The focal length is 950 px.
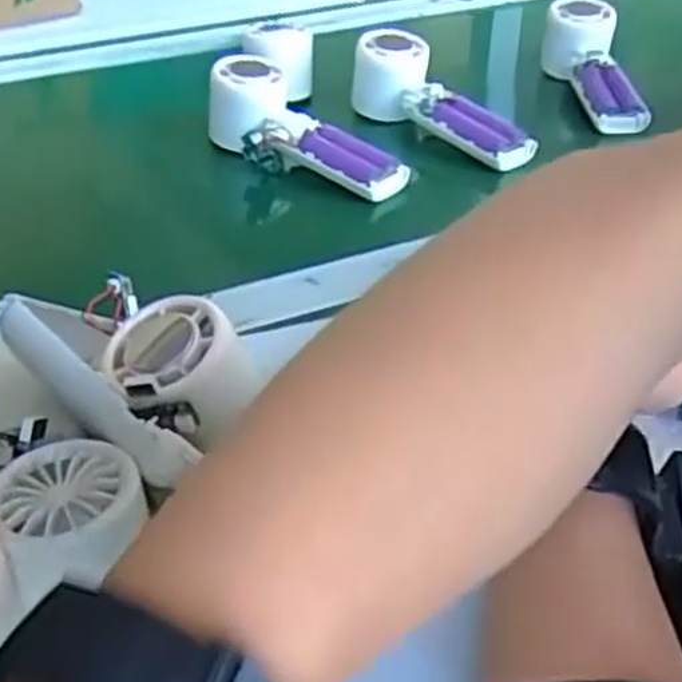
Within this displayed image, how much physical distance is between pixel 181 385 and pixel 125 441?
35 mm

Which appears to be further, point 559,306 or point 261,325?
point 261,325

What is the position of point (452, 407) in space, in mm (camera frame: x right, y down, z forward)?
(26, 15, 224)

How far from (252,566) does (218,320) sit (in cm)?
20.8

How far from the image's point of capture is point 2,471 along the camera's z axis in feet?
1.09

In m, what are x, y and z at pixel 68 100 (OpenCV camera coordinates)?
(-0.241, -0.212, 0.821)

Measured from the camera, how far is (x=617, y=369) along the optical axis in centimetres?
23.6

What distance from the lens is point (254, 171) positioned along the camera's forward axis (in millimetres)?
657

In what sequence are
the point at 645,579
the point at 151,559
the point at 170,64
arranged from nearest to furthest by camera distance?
the point at 151,559
the point at 645,579
the point at 170,64

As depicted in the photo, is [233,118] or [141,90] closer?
[233,118]

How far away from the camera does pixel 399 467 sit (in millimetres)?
212

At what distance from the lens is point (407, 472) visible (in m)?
0.21

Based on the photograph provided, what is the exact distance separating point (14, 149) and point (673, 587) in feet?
2.21

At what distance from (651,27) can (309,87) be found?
51.8 centimetres

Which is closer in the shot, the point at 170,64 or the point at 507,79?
the point at 170,64

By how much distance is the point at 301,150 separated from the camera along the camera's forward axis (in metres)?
0.64

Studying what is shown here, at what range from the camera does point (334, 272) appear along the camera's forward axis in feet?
1.76

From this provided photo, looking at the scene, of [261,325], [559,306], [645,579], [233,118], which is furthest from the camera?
[233,118]

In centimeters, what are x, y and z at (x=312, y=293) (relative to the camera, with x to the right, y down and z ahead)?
(-1.6, -2.6, 52.4)

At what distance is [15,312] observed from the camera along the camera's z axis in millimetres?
376

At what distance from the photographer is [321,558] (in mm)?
195

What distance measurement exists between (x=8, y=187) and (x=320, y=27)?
0.35 meters
